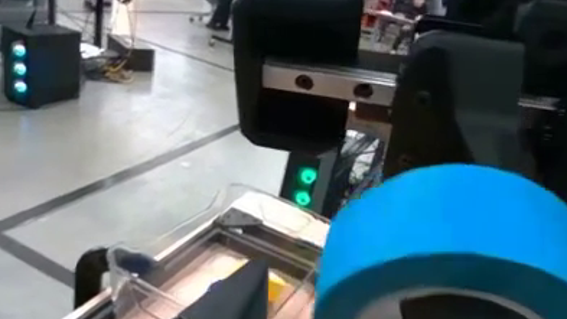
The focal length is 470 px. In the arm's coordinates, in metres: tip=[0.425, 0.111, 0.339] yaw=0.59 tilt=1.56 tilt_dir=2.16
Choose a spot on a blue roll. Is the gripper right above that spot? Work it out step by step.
Blue roll: pixel (459, 231)
Going straight down, the gripper lands at: (337, 290)
Gap right in the picture ≈ 0.012 m
Gap up in the picture ≈ -0.024 m, ignoring height (the point only appears above the landing spot because of the viewpoint)
Picture right, in the arm's axes = (cos(yaw), sin(yaw)) = (cos(0.59), sin(0.59)) = (0.831, 0.556)
Picture up, in the arm's axes = (-sin(yaw), cos(yaw)) = (-0.556, 0.831)
Move = gap right × picture right + gap up × picture up = 0.012 × (0.831, 0.556) + (-0.024) × (-0.556, 0.831) = (0.023, -0.013) m
Goal = tip + move = (0.425, 0.111) + (0.023, -0.013) = (0.448, 0.098) m
Length of the move = √(0.023² + (-0.013)²) = 0.026 m
Lined up (within 0.02 m)? 0.026 ≥ 0.02, so no
